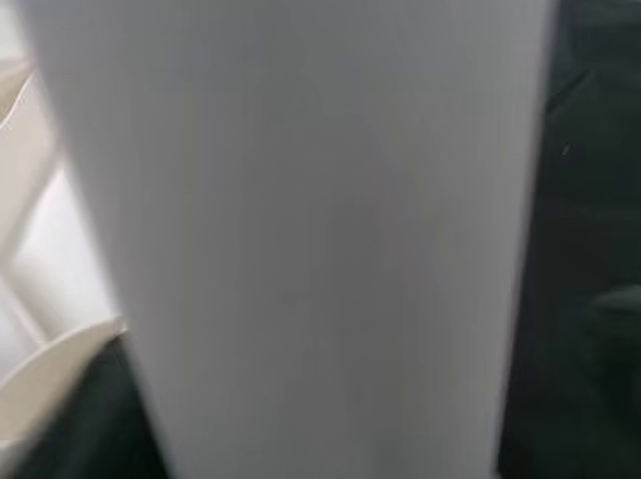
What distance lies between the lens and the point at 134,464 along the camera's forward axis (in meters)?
0.061

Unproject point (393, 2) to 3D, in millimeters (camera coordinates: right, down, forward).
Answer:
(5, -17, 46)

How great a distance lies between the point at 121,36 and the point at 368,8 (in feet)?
0.064

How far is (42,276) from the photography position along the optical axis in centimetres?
27.1

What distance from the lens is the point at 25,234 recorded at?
0.290 m

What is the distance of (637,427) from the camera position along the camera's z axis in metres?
0.077

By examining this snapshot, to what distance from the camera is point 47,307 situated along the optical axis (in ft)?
0.843

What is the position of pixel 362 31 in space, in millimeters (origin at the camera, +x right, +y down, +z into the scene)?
(3, -15, 46)

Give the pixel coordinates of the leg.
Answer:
[317, 205]

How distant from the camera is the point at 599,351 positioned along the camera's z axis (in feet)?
0.288

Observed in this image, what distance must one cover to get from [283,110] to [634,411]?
0.203ft

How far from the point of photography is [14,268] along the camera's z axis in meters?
0.276

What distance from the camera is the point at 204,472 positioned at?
63 mm
